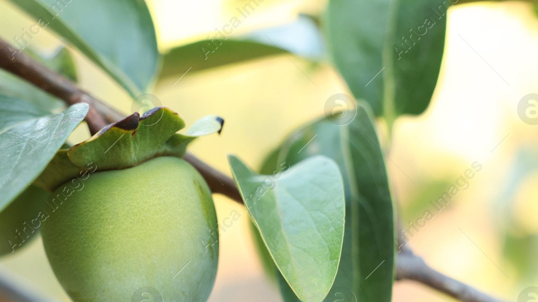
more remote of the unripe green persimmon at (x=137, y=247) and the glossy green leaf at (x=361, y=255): The glossy green leaf.
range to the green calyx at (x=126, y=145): 19.3cm.
